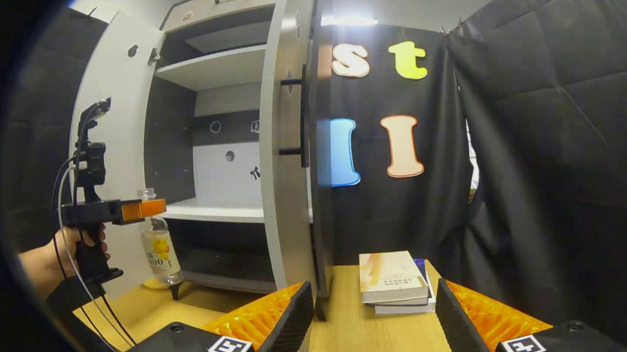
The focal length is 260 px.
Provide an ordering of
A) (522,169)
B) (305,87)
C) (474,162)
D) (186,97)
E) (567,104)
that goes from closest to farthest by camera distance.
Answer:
(305,87) < (567,104) < (522,169) < (186,97) < (474,162)

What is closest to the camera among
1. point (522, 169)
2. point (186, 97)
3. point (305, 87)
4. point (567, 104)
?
point (305, 87)

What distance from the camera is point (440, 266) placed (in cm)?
93.7

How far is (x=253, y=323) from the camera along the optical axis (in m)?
0.099

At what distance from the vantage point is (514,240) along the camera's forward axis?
608mm

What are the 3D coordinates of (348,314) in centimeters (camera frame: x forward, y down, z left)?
(57.4, 42.7, -7.2)

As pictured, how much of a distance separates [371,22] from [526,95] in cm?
97.7

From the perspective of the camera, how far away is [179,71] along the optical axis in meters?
0.641

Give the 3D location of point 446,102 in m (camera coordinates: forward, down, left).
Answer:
(0.979, -0.393, -0.590)

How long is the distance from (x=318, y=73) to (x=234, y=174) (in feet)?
1.745

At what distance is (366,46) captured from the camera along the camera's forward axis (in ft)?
3.383

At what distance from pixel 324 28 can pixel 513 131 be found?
0.714 m

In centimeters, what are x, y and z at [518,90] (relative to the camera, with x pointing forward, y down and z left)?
(57.8, -34.7, -66.7)

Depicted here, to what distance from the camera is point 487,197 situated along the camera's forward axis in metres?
0.819

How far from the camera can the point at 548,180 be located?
488 millimetres

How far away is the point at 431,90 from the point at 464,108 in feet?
0.614

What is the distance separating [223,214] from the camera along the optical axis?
0.589 meters

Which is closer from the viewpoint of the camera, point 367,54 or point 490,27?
point 490,27

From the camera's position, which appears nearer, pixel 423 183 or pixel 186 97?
pixel 186 97

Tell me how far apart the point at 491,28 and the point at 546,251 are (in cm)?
101.5

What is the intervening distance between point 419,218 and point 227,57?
0.988m

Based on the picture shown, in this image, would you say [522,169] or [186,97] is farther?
[186,97]

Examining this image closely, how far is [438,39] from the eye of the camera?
1.027m
